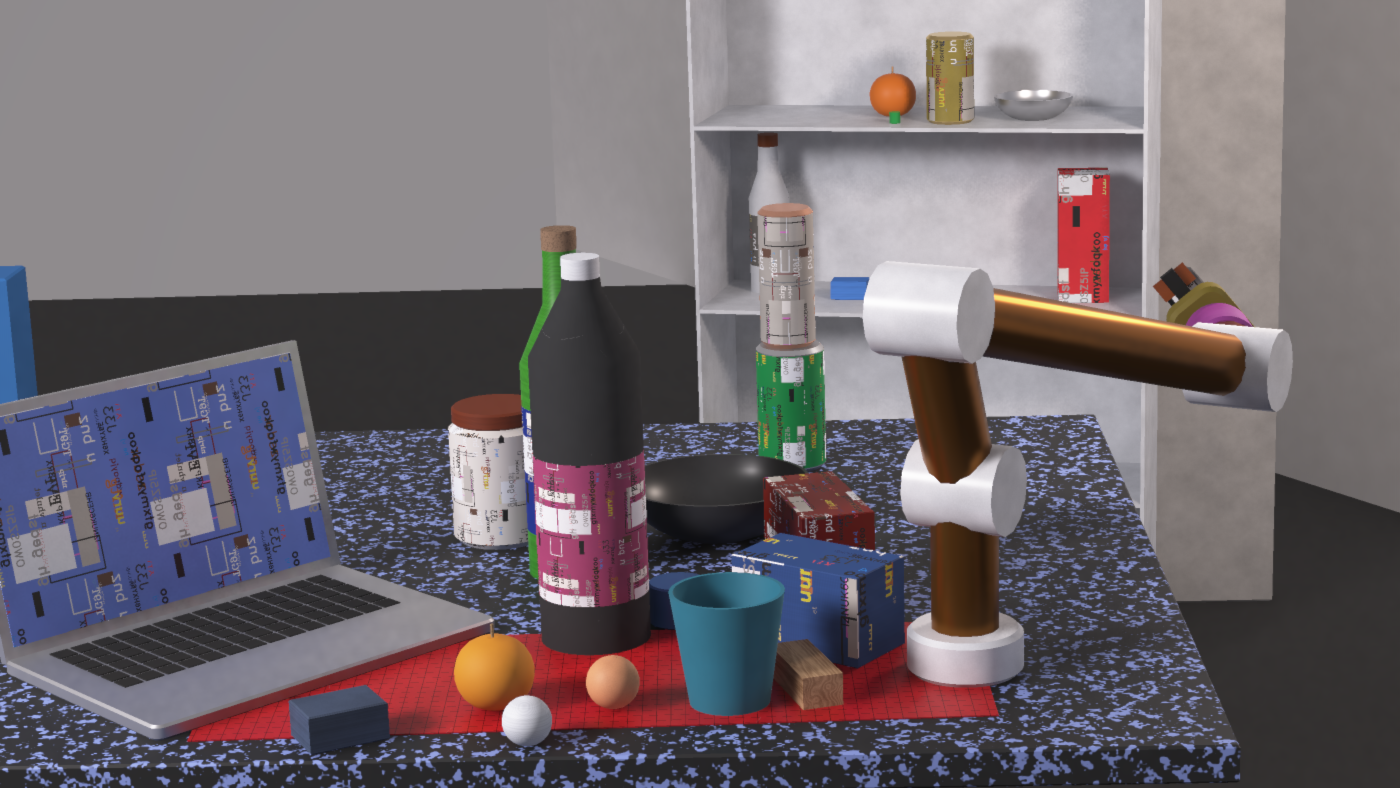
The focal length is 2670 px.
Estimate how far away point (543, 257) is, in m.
2.241
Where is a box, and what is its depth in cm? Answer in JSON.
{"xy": [833, 595], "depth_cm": 205.0}
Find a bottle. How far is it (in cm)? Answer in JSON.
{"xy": [588, 471], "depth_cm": 206.3}
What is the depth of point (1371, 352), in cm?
455.9
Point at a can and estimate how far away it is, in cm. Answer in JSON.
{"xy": [792, 404], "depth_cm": 256.6}
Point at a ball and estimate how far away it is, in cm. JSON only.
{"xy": [612, 682], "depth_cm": 196.3}
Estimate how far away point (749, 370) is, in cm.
404.7
